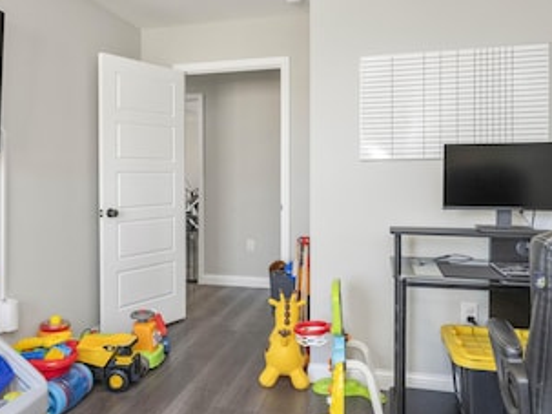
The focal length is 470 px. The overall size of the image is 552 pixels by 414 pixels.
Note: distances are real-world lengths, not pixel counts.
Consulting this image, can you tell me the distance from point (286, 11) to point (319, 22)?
102 cm

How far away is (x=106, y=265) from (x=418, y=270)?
2000 millimetres

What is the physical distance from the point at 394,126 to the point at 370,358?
1.29m

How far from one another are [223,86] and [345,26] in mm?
2520

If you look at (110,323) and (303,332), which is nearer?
(303,332)

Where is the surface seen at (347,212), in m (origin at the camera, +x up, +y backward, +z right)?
(-0.02, -2.73, 0.39)

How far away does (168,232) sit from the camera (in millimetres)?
3706

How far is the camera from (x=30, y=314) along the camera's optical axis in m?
2.74

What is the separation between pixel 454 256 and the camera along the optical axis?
2.57m

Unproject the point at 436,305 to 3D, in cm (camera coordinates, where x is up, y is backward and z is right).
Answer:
(-52, -267, 85)

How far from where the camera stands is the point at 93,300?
3379mm

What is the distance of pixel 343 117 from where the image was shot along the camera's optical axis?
271cm

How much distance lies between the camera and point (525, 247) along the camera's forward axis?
240 cm

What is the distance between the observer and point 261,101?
4897 millimetres

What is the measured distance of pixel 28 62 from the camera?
266 centimetres

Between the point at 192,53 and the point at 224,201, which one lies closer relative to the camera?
the point at 192,53

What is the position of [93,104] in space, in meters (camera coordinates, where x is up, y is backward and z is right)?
(0.74, -3.30, -1.33)

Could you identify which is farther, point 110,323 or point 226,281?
point 226,281

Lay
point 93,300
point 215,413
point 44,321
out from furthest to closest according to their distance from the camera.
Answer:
1. point 93,300
2. point 44,321
3. point 215,413

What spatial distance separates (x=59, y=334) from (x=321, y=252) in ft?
5.17

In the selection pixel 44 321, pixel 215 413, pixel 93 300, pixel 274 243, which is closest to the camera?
pixel 215 413

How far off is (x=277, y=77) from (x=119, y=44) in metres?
1.73

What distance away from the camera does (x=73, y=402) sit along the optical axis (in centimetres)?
239
